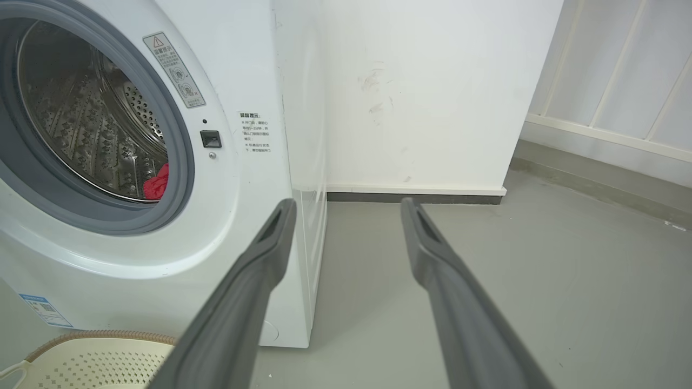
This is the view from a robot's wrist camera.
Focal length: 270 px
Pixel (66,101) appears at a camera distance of 20.4 in.
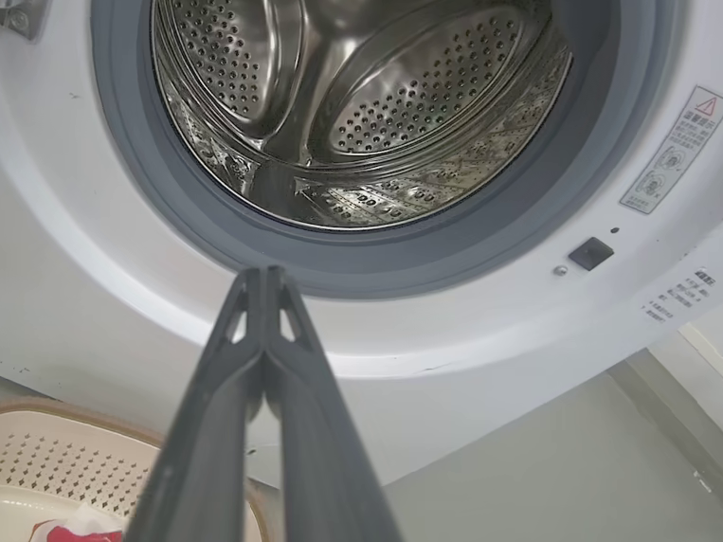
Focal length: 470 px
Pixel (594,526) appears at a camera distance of 40.1 in.
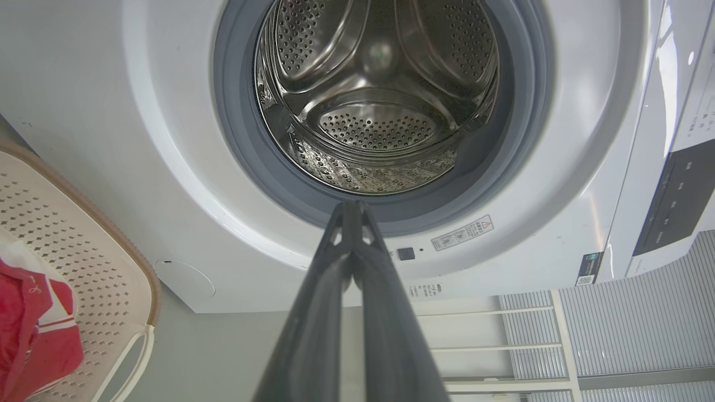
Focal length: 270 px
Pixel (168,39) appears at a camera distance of 10.5 in.
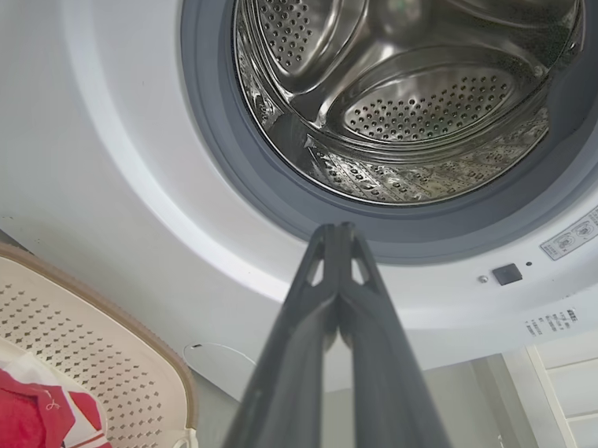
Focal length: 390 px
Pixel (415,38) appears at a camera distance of 23.3 in.
